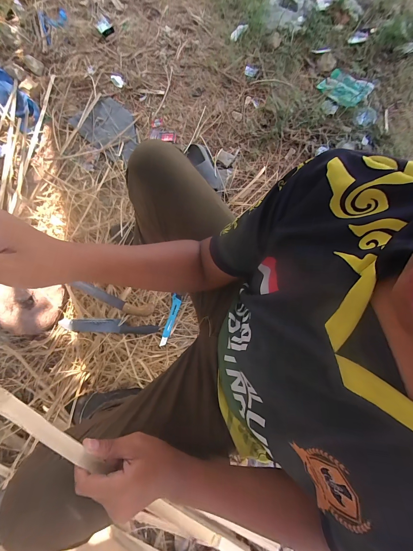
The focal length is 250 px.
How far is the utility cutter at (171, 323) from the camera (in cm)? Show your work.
Opposite edges: (177, 295), (163, 346)
Actual size across the line of sight: about 17.6 cm
Apparent size = sqrt((177 - 163)^2 + (346 - 295)^2) = 53 px
Distance from the camera = focal length * actual size / apparent size = 250 * 17.6 / 53 = 83.0 cm
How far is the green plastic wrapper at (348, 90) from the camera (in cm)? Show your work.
Opposite edges: (331, 73), (365, 99)
Actual size across the line of sight: about 15.7 cm
Apparent size = sqrt((365 - 331)^2 + (99 - 73)^2) = 43 px
Distance from the camera = focal length * actual size / apparent size = 250 * 15.7 / 43 = 91.3 cm
